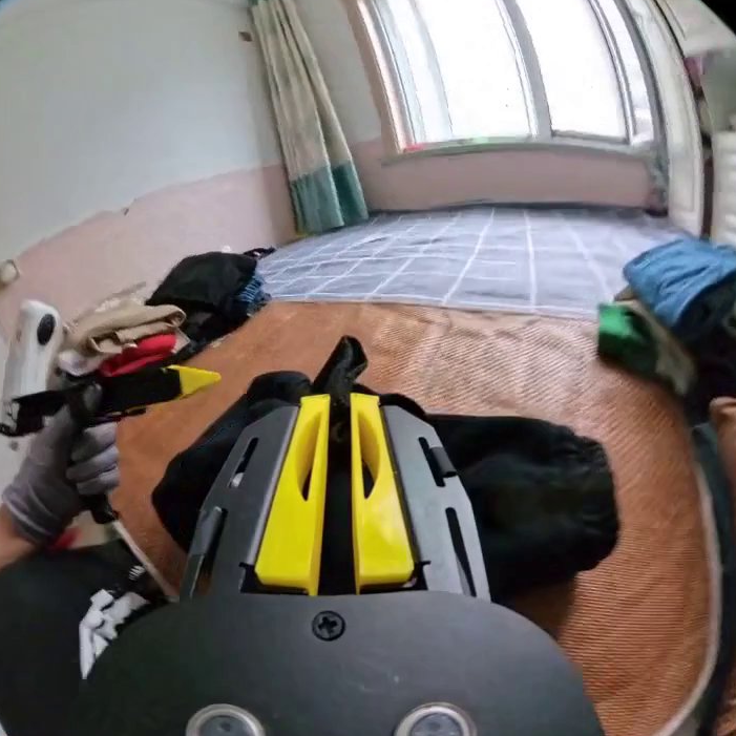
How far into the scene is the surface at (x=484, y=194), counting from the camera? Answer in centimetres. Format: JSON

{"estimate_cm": 169.0}

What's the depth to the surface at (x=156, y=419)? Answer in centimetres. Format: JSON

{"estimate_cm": 47.2}

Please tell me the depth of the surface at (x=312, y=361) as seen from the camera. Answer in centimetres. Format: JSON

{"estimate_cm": 56.0}

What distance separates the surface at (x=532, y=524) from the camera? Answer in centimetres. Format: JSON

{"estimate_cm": 16.9}

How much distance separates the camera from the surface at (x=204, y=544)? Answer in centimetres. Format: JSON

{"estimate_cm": 5.7}

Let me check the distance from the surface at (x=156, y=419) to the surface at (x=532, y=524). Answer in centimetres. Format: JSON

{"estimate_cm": 60.7}

